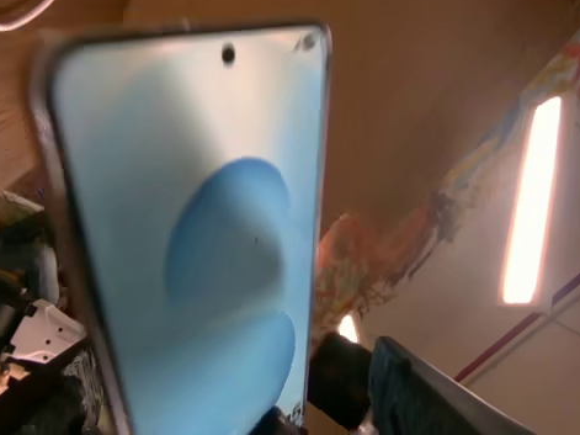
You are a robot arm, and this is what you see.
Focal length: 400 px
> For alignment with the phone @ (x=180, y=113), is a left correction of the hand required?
Yes.
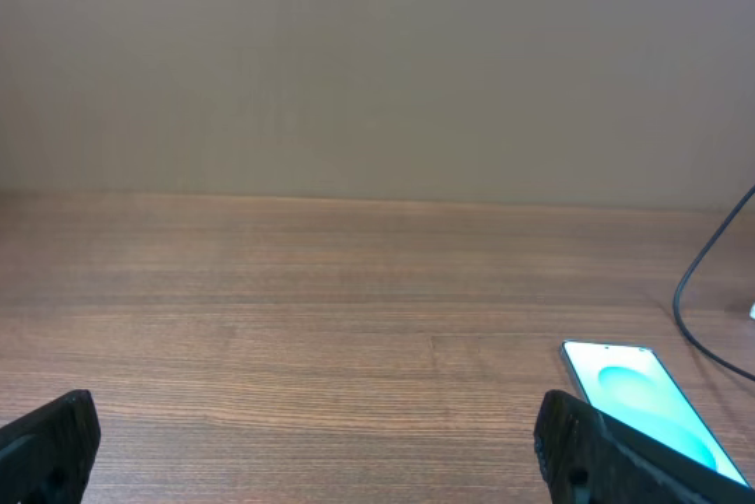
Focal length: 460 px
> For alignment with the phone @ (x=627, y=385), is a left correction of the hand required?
No.
